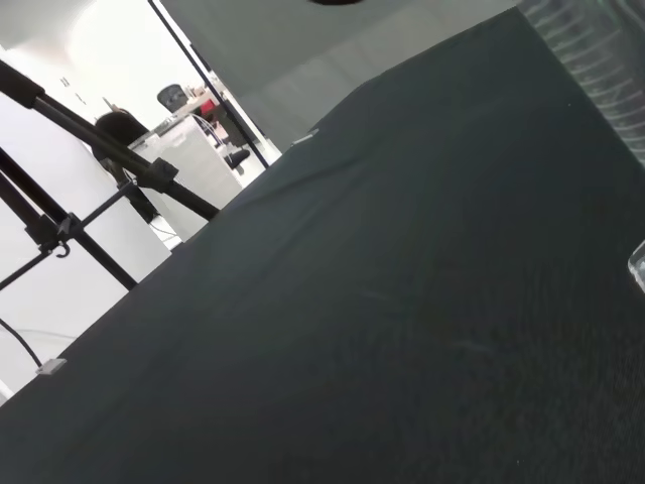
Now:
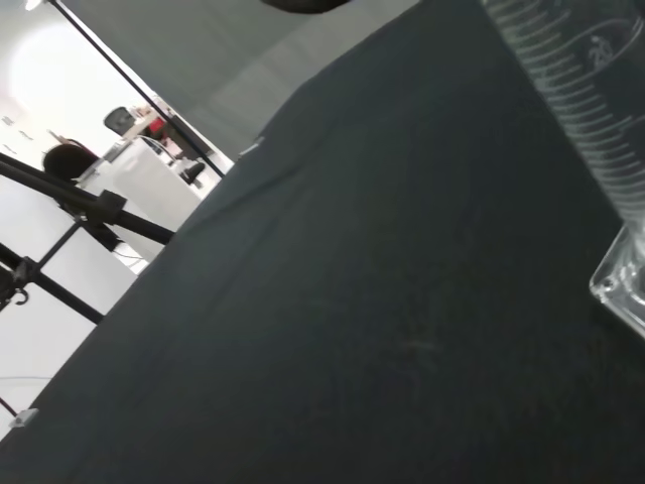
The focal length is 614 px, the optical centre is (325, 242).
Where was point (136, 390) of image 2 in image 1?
[169, 354]
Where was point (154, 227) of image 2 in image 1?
[201, 201]
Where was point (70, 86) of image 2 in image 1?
[131, 57]
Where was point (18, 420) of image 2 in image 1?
[43, 369]
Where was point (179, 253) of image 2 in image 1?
[225, 229]
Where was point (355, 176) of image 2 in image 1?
[416, 175]
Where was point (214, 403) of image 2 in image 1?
[249, 377]
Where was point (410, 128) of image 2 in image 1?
[481, 133]
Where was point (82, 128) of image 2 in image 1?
[136, 100]
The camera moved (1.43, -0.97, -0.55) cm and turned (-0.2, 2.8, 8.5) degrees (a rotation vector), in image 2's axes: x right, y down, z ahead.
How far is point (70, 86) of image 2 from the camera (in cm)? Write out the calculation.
Match in image 1: (131, 57)
Lens distortion: small
Corrected for the turn = (131, 57) rotated by (0.2, -2.8, -8.5) degrees = (71, 85)
Disparity in x = 71 − 70 = 1 px, too small to triangulate
Depth ≈ 764.7 cm
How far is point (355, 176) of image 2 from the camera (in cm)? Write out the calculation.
Match in image 1: (416, 175)
Lens distortion: small
Corrected for the turn = (416, 175) rotated by (0.2, -2.8, -8.5) degrees = (375, 163)
Disparity in x = 375 − 355 = 20 px
Pixels from centre = 375 − 325 = 50 px
Depth = (focal length × move right − pixels from centre × move ahead) ÷ disparity = (614 × 1.43 − 50 × (-0.55)) ÷ 20 = (878.02 − (-27.5)) ÷ 20 = 905.52 ÷ 20 = 45.3 cm
